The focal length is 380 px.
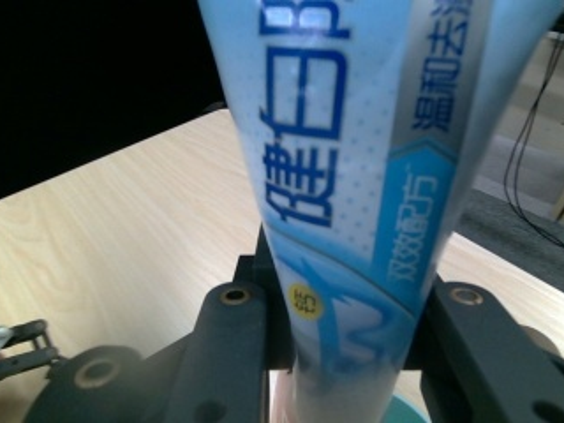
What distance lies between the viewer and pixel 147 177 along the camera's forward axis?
0.531 m

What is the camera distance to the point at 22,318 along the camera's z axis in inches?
14.54

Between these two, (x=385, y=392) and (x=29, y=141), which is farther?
(x=29, y=141)

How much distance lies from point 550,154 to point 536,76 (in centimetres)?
29.2

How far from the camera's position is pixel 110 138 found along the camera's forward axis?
34.36 inches

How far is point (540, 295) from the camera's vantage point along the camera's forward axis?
1.196ft

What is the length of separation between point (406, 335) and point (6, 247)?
499mm

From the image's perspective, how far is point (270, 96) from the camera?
46 mm

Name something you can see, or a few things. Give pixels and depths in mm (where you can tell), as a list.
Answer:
- toothpaste tube (362, 159): 48 mm
- teal cup (415, 415)

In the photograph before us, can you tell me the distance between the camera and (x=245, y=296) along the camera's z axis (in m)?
0.075

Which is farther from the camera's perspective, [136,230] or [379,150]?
[136,230]

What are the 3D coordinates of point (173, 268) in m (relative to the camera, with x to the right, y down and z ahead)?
(-0.114, 0.060, 0.407)

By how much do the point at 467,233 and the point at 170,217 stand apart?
3.974 ft

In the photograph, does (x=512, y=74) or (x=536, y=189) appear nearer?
(x=512, y=74)

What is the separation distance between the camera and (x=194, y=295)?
1.251 ft

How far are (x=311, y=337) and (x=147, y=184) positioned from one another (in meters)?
0.489

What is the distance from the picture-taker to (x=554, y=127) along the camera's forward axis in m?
1.216

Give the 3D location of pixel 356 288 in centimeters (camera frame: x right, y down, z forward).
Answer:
(1.2, 1.2, 6.1)
